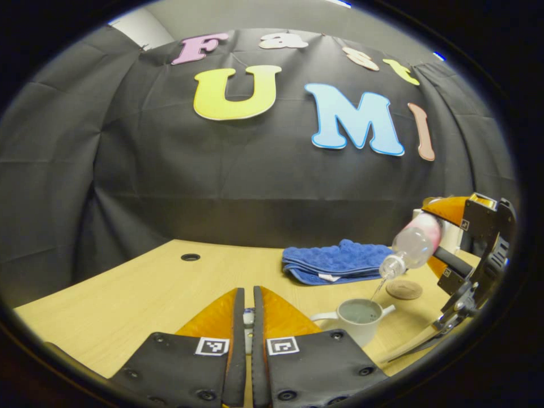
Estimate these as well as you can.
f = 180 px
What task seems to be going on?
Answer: Pouring from a bottle into a cup.
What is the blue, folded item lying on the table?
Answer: It is a blue towel.
How far does the camera sit from point [276, 161] (millimetres)? Leave out the unit.
Answer: 566
How far into the scene is the pale wooden table seen at [128, 294], counting from the camera (millimetres)? Leave out the unit.
Answer: 210
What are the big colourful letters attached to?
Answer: The letters are on the black cloth backdrop behind the table.
